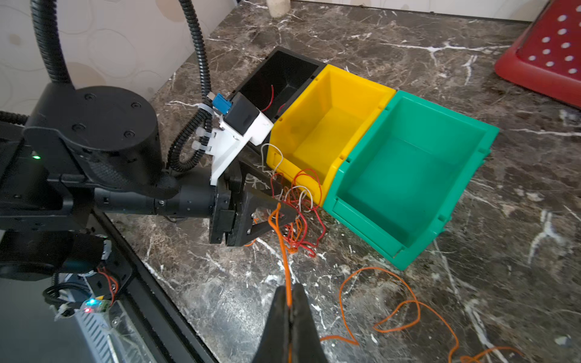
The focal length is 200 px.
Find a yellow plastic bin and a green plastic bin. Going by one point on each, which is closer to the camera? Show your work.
Yellow plastic bin: at (319, 130), depth ≈ 37.8 cm
Green plastic bin: at (408, 169), depth ≈ 30.9 cm
Depths: 30.9 < 37.8
Closer: green plastic bin
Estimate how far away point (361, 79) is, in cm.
30.5
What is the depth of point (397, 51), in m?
0.414
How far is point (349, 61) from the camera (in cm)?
43.6
